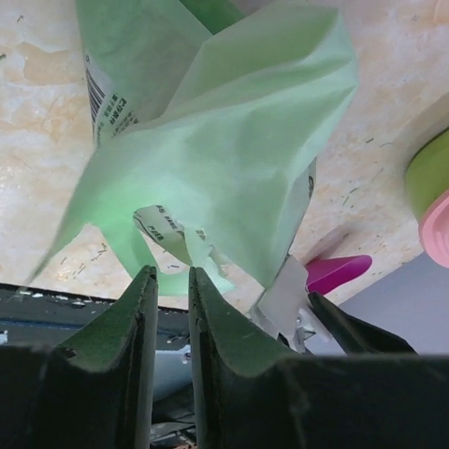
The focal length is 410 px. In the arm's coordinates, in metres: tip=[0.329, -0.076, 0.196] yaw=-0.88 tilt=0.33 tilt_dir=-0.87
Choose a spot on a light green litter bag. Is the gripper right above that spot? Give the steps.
Light green litter bag: pixel (220, 105)
Going straight down, the gripper lands at: (82, 49)
Gap right in the picture ≈ 0.036 m
Gap up in the picture ≈ 0.034 m, ignoring height (the point only appears below the landing spot because of the viewpoint)
Picture right, in the arm's axes = (cos(yaw), sin(yaw)) = (cos(-0.88), sin(-0.88)) = (0.637, -0.771)
Picture up, in the arm's axes = (-sin(yaw), cos(yaw)) = (0.771, 0.637)
Move = gap right × picture right + gap up × picture up = 0.036 × (0.637, -0.771) + 0.034 × (0.771, 0.637) = (0.049, -0.006) m
Target = tip + move = (0.329, -0.076) + (0.049, -0.006) = (0.378, -0.082) m
Length of the move = √(0.049² + (-0.006)²) = 0.049 m
Lined up (within 0.02 m)? 0.049 ≥ 0.02, so no
